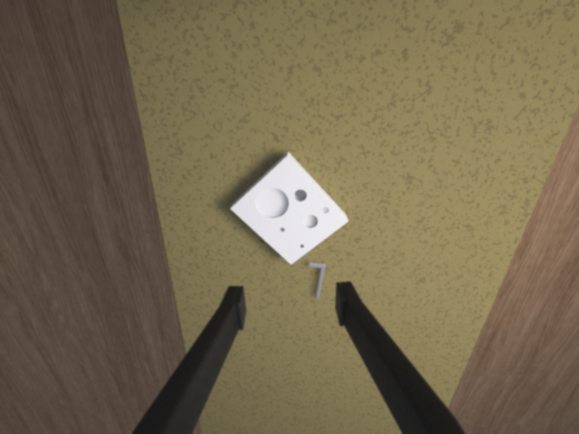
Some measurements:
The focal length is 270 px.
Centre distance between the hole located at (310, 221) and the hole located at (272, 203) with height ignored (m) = 0.06 m
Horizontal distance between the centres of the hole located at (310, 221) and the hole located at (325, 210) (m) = 0.03 m
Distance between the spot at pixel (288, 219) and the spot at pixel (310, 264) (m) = 0.10 m
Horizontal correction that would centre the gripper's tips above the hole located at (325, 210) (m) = 0.06 m
